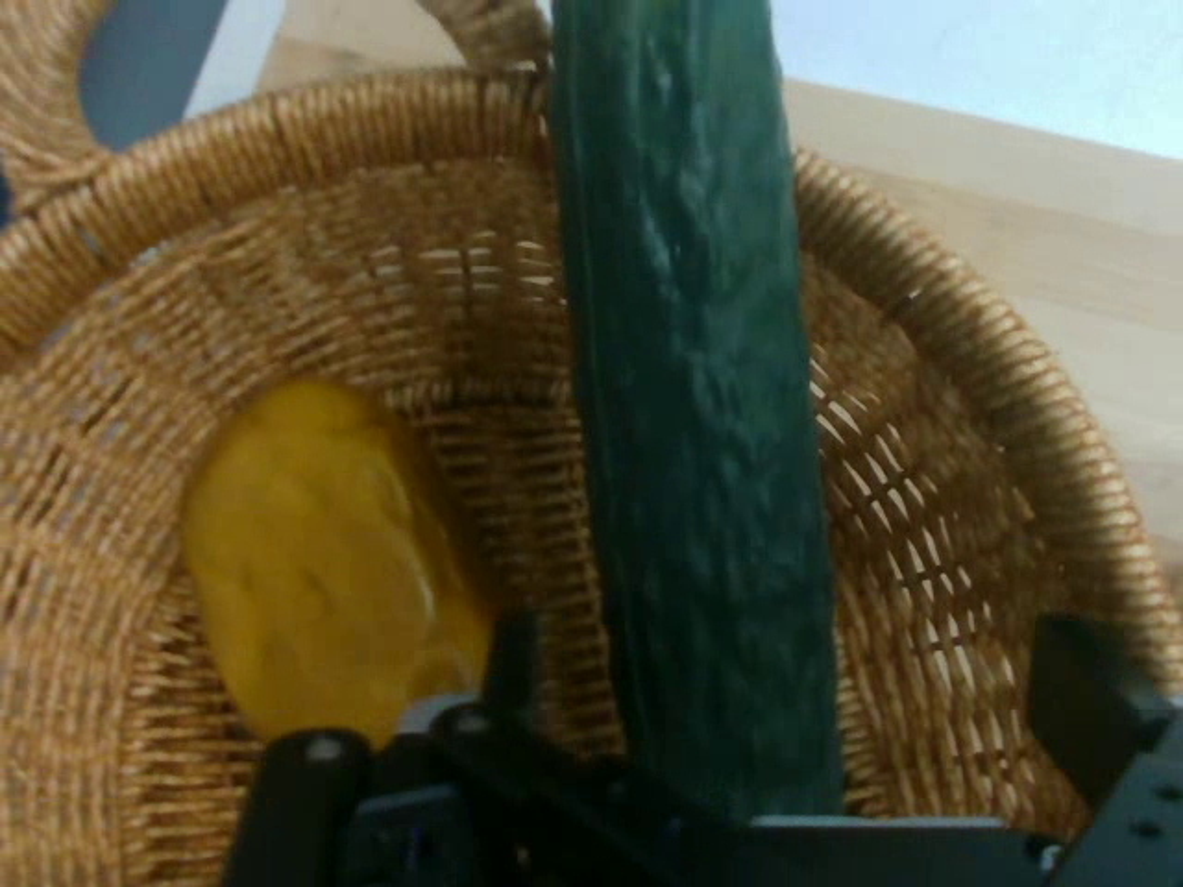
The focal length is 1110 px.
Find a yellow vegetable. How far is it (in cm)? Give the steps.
Location: (324, 573)
Endpoints: (205, 634), (449, 498)
Size in pixels = √((449 - 205)² + (634 - 498)²) = 279 px
Physical size ≈ 5.6 cm
Depth = focal length · physical size / size in pixels = 1110 · 5.6 / 279 = 22.3 cm
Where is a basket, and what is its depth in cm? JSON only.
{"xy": [962, 462], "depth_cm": 21.3}
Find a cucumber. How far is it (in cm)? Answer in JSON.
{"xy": [694, 425], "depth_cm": 16.4}
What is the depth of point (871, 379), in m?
0.226
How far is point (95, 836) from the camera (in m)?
0.267
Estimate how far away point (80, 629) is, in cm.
27.2
